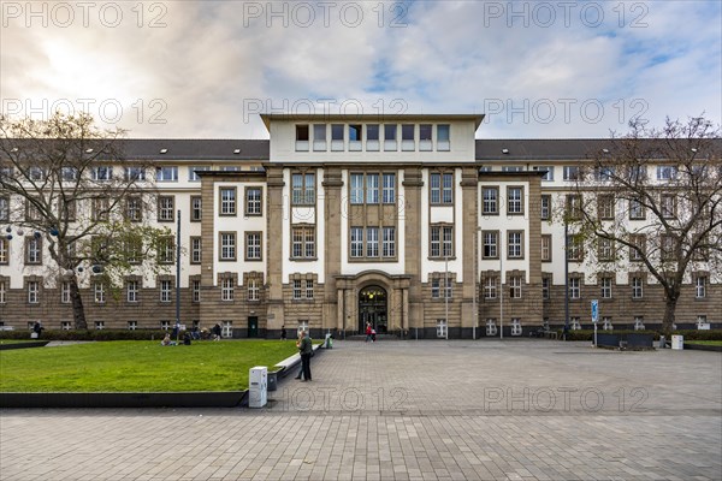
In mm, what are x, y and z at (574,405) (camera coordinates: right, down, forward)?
(5427, 4204, 16062)

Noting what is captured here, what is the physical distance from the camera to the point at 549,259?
2510 inches

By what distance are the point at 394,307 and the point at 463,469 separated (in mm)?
44421

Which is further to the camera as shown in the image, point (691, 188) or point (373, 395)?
point (691, 188)

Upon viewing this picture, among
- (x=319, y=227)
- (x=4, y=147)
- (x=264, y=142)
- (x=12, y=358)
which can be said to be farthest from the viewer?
(x=264, y=142)

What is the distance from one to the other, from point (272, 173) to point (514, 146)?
29.5 meters

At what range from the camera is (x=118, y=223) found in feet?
158

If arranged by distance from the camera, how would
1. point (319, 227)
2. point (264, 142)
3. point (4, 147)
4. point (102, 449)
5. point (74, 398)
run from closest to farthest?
1. point (102, 449)
2. point (74, 398)
3. point (4, 147)
4. point (319, 227)
5. point (264, 142)

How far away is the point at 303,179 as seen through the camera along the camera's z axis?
55875 millimetres

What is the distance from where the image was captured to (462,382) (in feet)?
68.5

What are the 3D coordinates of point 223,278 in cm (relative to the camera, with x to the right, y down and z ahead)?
(-1266, 348, 5806)

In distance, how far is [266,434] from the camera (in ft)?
41.2

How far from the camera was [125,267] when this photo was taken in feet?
157

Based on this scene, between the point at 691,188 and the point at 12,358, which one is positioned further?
the point at 691,188

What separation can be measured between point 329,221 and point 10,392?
1586 inches

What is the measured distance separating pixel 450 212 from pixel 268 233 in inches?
634

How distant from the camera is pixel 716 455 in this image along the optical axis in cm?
1085

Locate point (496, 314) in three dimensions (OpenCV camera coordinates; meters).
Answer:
(12.47, 6.82, 58.22)

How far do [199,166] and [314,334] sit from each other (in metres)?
22.8

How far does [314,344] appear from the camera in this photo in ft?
131

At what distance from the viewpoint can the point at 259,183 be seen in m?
58.1

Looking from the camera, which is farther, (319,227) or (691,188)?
(319,227)

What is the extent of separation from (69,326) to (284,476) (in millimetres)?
59680
